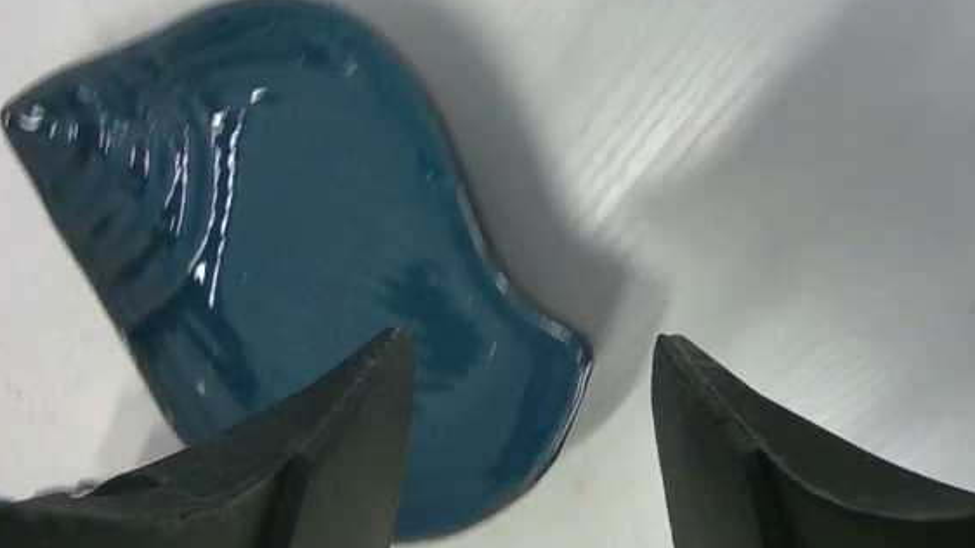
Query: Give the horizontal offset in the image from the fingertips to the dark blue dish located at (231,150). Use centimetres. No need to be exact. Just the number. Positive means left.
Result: 9
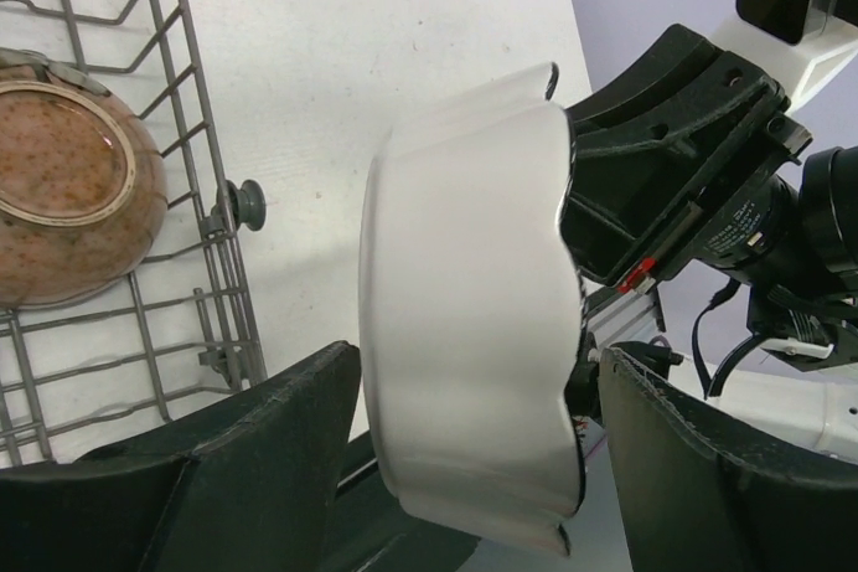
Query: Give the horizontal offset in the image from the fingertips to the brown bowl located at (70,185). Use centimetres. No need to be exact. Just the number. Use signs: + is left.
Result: 19
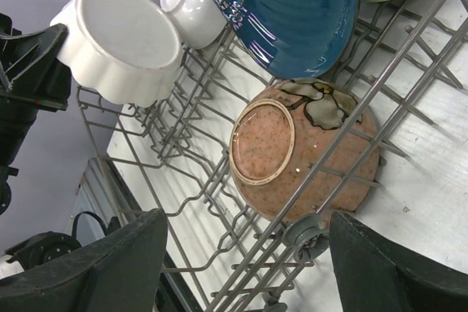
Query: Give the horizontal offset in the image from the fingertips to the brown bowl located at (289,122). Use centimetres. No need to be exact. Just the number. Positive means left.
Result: -3
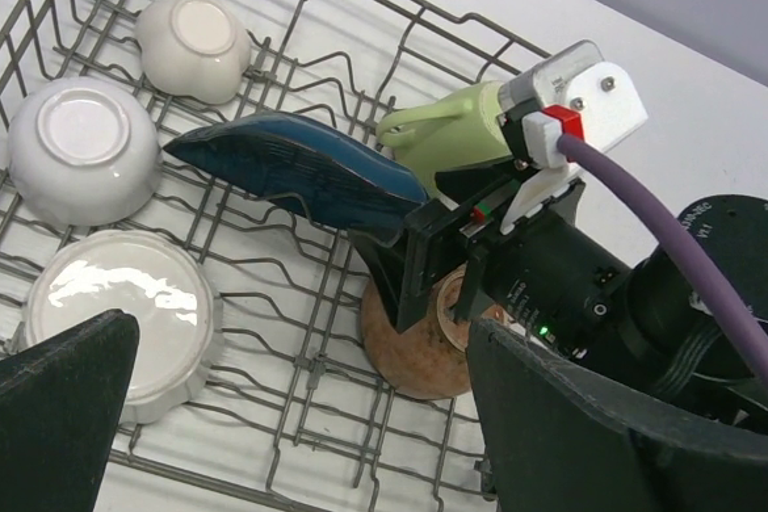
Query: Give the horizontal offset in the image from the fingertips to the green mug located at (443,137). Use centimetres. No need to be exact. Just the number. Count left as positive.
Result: -10
